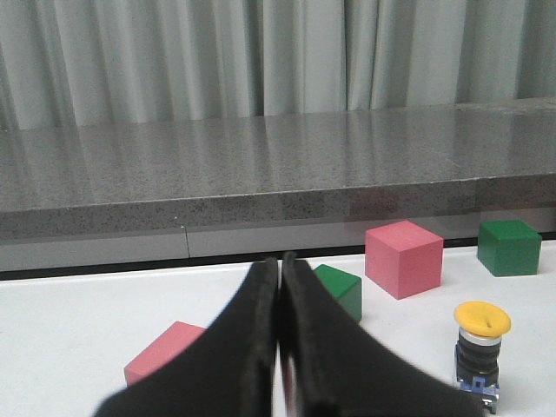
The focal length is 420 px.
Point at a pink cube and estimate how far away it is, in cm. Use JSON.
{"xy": [402, 251], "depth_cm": 44.8}
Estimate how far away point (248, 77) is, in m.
1.114
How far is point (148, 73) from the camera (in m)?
1.121
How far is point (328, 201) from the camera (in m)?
0.536
